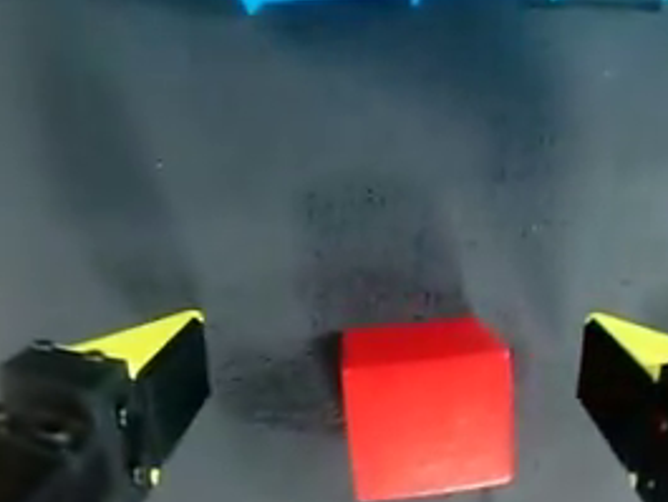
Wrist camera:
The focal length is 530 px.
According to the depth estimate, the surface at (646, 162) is 11cm from the camera.
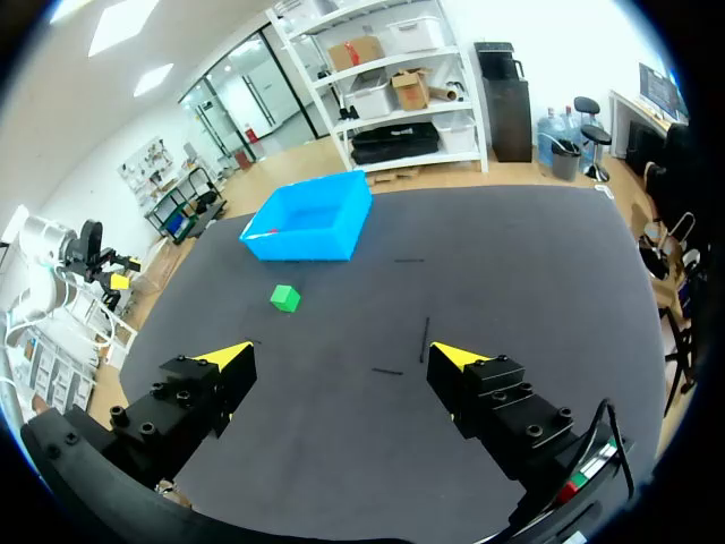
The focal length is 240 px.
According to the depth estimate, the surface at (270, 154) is 388cm from the camera.
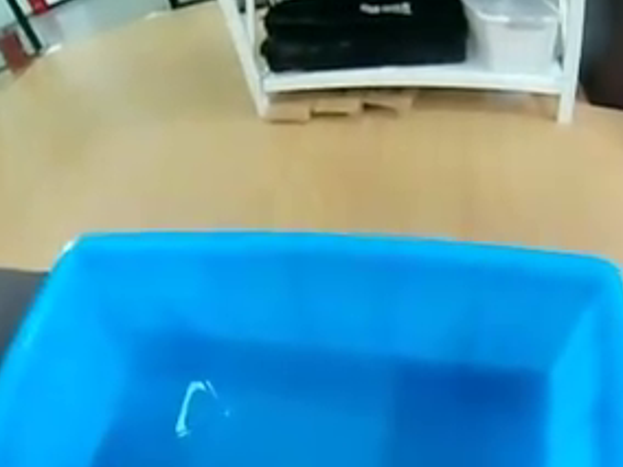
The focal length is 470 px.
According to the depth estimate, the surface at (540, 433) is 16cm from the camera.
